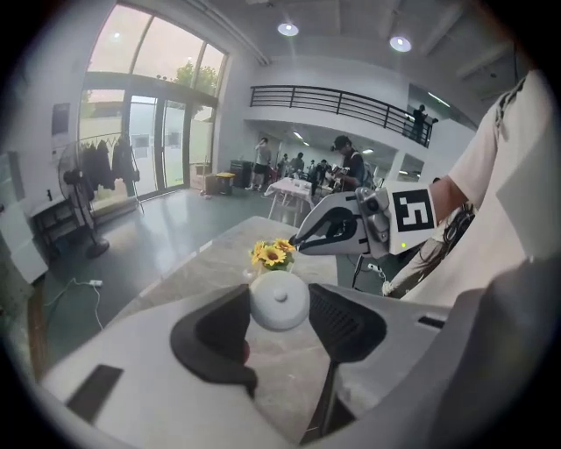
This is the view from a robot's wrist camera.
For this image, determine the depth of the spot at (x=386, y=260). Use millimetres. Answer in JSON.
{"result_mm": 1974}
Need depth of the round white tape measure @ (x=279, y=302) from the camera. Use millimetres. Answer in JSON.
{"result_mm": 84}
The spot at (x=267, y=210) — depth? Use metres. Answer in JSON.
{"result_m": 3.211}
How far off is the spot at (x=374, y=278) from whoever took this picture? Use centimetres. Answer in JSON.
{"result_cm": 161.0}
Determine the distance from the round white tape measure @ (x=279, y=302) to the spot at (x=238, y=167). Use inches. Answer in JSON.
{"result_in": 183.2}
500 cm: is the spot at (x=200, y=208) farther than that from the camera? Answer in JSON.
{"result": false}
